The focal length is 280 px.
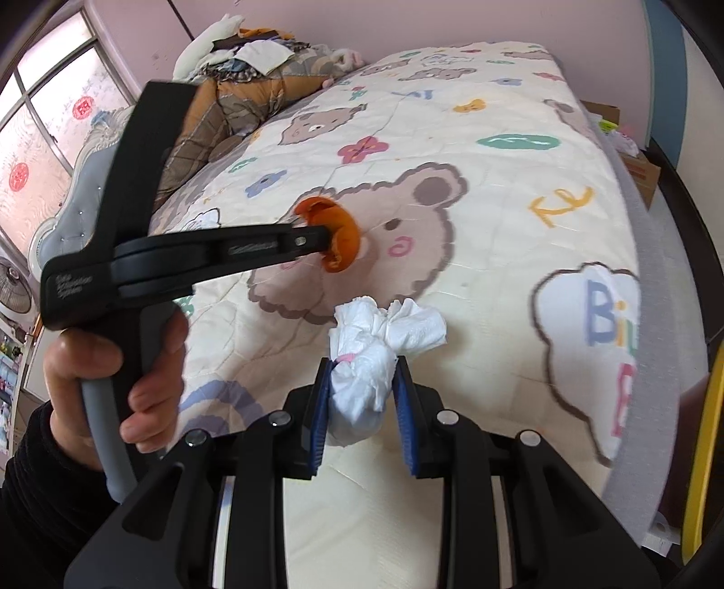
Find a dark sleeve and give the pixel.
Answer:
(40, 475)

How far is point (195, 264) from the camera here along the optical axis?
0.08 metres

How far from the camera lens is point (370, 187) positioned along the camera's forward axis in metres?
0.30

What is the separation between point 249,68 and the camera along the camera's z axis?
0.84m

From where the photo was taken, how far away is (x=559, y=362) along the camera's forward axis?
124 mm

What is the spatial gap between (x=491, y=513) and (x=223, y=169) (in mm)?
960

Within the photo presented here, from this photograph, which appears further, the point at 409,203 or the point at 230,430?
the point at 409,203

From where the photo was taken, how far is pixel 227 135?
0.97 metres

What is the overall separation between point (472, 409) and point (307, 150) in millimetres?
500

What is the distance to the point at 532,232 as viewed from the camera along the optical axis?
0.18 metres

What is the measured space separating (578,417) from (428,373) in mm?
94

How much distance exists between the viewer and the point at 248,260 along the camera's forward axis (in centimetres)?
10.4

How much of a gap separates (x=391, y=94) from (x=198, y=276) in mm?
631

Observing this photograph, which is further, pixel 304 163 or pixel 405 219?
pixel 304 163

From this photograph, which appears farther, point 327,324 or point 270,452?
point 327,324

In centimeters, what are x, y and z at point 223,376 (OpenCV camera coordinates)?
(-12.0, 7.1, 20.9)

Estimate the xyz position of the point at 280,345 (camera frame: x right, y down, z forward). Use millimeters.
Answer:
(-67, 41, 215)

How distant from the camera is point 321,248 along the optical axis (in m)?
0.18

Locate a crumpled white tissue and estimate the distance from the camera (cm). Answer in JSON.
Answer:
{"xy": [375, 349], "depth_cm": 11.9}
